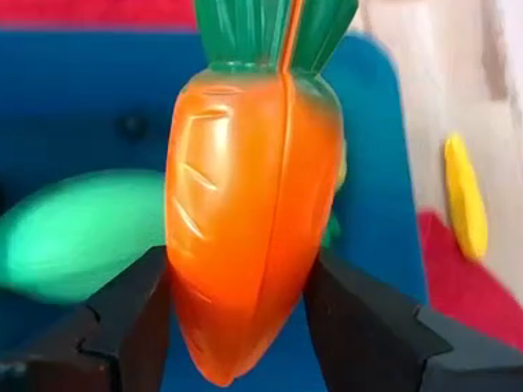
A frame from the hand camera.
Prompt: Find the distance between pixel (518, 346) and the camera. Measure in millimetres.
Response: Pixel (518, 346) sits about 251 mm away.

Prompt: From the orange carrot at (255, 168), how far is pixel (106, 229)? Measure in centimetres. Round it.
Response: approx 10 cm

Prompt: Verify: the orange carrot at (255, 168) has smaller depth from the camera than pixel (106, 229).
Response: Yes

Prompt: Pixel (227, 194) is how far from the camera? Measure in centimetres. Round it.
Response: 8 cm.

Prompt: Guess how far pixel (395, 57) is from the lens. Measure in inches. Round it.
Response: Pixel (395, 57) sits about 10 in away.

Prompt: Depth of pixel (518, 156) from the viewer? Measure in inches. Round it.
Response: The camera is 11 in from pixel (518, 156).

